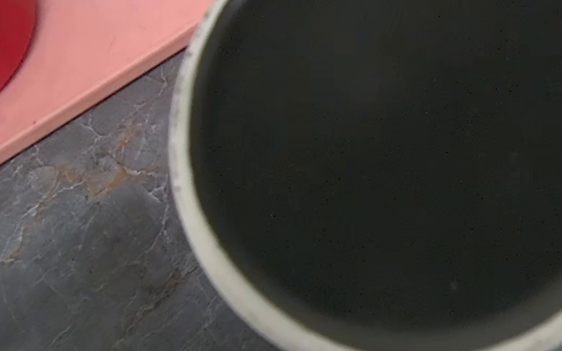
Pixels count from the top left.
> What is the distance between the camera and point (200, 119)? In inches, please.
About 3.3 in.
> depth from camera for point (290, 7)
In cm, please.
The camera is 8.3 cm from point (290, 7).
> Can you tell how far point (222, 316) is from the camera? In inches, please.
Roughly 7.2 in.
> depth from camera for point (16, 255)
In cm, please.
Maybe 22.2 cm.
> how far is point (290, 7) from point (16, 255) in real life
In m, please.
~0.181 m
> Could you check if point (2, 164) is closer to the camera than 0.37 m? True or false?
true
